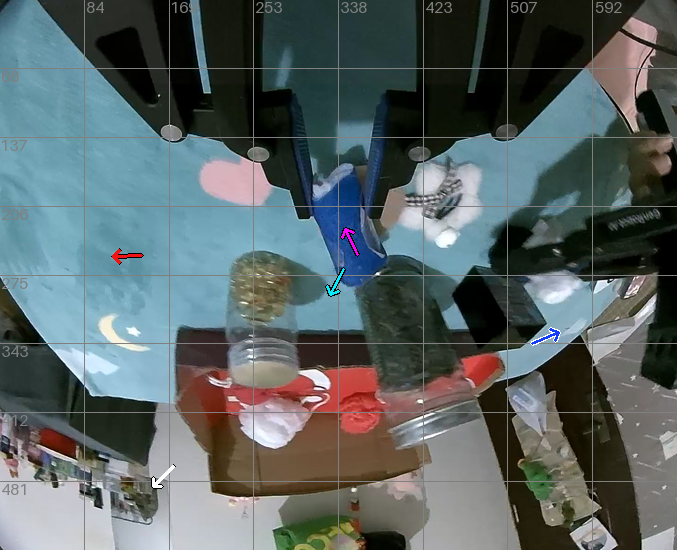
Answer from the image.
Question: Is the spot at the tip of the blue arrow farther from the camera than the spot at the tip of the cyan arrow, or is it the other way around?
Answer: The spot at the tip of the blue arrow

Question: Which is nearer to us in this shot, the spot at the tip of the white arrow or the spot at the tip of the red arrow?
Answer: The spot at the tip of the red arrow

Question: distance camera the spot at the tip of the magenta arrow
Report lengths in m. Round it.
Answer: Around 0.12 m

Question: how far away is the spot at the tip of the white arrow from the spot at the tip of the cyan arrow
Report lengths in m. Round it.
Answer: Around 1.28 m

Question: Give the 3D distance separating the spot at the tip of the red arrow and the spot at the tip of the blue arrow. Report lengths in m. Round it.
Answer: Around 0.67 m

